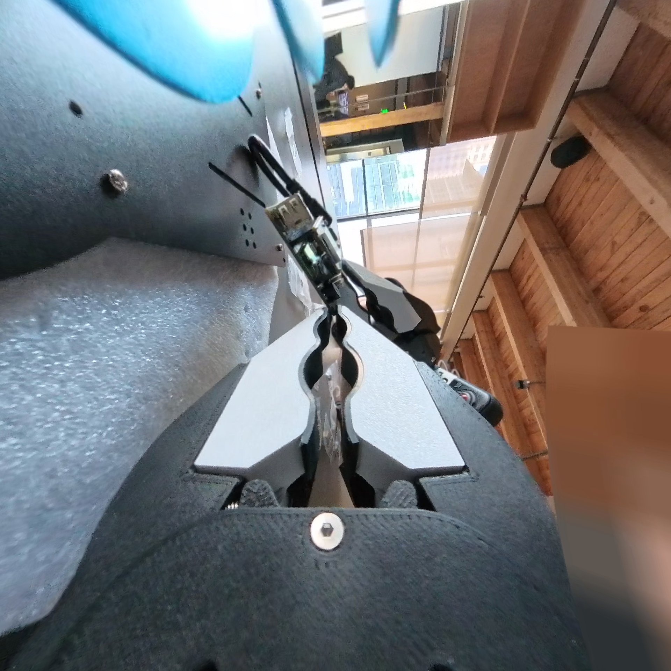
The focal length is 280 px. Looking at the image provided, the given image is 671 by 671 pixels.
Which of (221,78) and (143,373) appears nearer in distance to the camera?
(143,373)

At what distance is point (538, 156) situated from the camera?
10.090 ft

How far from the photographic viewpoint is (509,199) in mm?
3553

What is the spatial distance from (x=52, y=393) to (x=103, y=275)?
32mm

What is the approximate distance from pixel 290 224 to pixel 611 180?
3919mm

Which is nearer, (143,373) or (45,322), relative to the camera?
(45,322)

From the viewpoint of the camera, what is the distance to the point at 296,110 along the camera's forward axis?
360 millimetres

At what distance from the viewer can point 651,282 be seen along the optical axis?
2359 mm

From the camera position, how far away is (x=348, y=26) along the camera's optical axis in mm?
2150

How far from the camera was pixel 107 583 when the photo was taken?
4.8 cm

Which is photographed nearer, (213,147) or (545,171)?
(213,147)

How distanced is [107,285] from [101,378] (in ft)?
0.083

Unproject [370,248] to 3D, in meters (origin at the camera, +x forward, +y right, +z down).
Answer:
(4.557, 0.563, -1.406)

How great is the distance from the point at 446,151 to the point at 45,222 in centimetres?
409.2

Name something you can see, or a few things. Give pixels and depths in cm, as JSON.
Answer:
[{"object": "small circuit board", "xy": [308, 250], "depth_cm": 14.0}, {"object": "foam", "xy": [119, 348], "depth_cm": 7.9}, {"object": "panel", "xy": [152, 174], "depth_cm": 8.8}, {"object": "blurred shapes", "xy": [174, 40], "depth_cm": 8.6}]

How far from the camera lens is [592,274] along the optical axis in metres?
2.979

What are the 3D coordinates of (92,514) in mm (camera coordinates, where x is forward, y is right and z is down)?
(69, -59, 44)

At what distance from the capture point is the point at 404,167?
3.555 m
